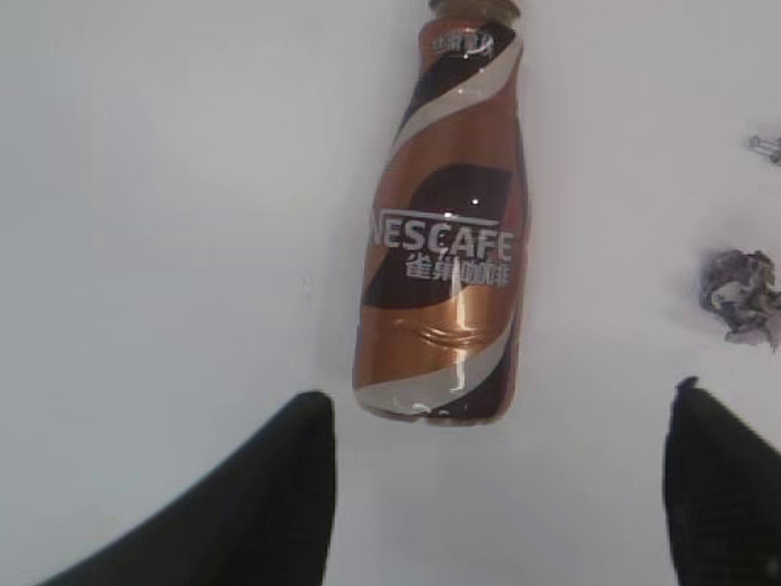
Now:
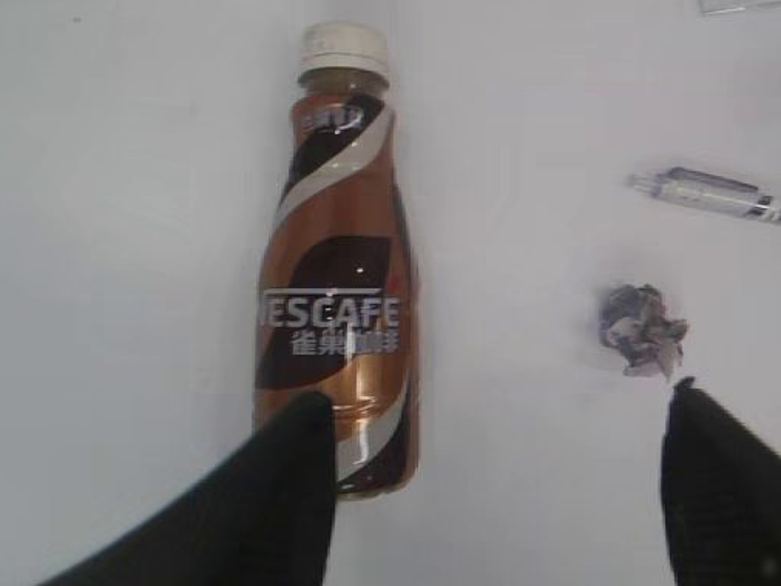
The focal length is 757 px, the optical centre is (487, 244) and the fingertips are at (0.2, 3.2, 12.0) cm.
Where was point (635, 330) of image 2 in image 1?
[742, 296]
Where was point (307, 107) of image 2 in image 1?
[439, 29]
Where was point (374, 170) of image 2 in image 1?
[499, 101]
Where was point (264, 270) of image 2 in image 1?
[381, 191]
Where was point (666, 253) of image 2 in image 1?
[780, 222]
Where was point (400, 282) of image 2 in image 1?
[516, 218]
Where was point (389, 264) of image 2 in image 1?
[508, 198]
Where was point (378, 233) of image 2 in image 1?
[499, 165]
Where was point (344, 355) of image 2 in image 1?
[454, 284]
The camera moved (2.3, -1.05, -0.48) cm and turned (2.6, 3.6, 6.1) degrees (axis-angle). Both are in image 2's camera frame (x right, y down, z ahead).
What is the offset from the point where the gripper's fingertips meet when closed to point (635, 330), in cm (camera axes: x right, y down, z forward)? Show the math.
In image 1: (742, 296)
Lens distortion: small
With the camera's turn undone = (742, 296) rotated by (-2.6, -3.6, -6.1) degrees = (697, 305)
Shift in x = 697 - 635 = 62 px
Pixels from centre = 697 - 487 = 210 px
Depth = (focal length × move right - pixels from centre × move ahead) / shift = (757 × 2.3 - 210 × (-0.48)) / 62 = (1741.1 - (-100.8)) / 62 = 1841.9 / 62 = 29.7 cm
Right of the camera = (x - centre x) × depth / focal length = (635 - 487) × 29.7 / 757 = 5.8 cm
Down from the camera = (y - centre y) × depth / focal length = (330 - 244) × 29.7 / 757 = 3.4 cm
Offset = (right, down, depth) - fingertips = (5.8, 3.4, 29.7) - (0.2, 3.2, 12.0) = (5.6, 0.2, 17.7) cm
Between the fingers? no
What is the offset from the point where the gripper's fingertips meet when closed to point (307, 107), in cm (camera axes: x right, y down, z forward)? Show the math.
In image 1: (439, 29)
Lens distortion: small
With the camera's turn undone = (439, 29) rotated by (-2.6, -3.6, -6.1) degrees = (371, 73)
Shift in x = 371 - 307 = 64 px
Pixels from centre = 371 - 487 = -116 px
Depth = (focal length × move right - pixels from centre × move ahead) / shift = (757 × 2.3 - (-116) × (-0.48)) / 64 = (1741.1 - 55.68) / 64 = 1685.42 / 64 = 26.3 cm
Right of the camera = (x - centre x) × depth / focal length = (307 - 487) × 26.3 / 757 = -6.3 cm
Down from the camera = (y - centre y) × depth / focal length = (107 - 244) × 26.3 / 757 = -4.8 cm
Offset = (right, down, depth) - fingertips = (-6.3, -4.8, 26.3) - (0.2, 3.2, 12.0) = (-6.5, -8.0, 14.3) cm
Between the fingers? no
